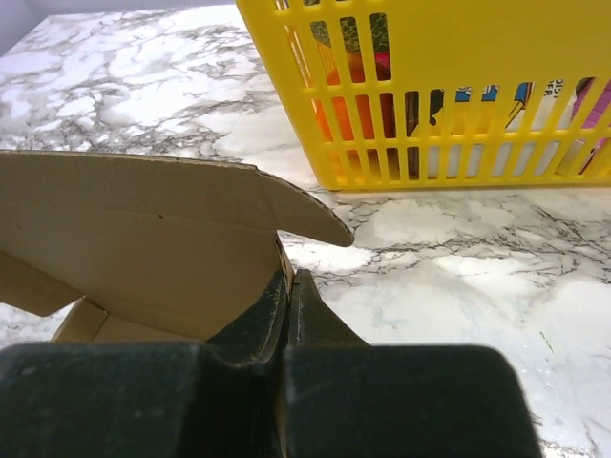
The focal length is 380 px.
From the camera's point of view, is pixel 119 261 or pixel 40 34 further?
pixel 40 34

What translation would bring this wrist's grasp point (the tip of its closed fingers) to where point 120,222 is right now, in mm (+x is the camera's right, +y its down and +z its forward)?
(-71, -23, 5)

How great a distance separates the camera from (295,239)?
0.313 metres

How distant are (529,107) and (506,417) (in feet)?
0.787

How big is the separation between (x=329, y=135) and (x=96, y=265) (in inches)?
6.68

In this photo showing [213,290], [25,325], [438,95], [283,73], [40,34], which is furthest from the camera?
[40,34]

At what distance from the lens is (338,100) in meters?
0.235

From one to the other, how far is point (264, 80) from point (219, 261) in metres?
0.347

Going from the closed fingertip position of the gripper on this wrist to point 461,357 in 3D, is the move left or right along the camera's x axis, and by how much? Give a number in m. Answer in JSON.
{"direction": "right", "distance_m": 0.020}

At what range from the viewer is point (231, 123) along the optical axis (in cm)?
41.4

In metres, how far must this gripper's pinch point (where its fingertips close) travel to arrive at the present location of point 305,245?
0.158

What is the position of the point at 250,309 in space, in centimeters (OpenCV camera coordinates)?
(-1.6, 2.2, 10.3)

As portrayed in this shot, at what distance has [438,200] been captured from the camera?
1.007 feet

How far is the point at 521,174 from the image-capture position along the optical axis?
0.277m

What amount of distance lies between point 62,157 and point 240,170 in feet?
0.212

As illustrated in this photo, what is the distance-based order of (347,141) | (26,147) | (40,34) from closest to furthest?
(347,141)
(26,147)
(40,34)

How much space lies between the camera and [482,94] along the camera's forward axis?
0.747 feet

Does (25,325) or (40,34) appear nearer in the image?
(25,325)

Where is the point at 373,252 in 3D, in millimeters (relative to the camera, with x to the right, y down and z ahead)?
(51, 17, 292)

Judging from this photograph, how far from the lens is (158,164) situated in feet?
0.387

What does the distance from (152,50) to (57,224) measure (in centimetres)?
47.4

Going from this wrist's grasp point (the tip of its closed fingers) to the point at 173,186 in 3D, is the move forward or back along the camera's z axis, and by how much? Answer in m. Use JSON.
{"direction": "back", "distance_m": 0.024}

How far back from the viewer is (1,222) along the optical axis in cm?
18.4

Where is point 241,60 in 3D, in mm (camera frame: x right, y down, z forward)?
(-87, -221, 484)

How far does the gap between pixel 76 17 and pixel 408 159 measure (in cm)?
71.8

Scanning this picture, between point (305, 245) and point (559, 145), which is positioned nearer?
point (559, 145)

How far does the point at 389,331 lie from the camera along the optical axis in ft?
0.839
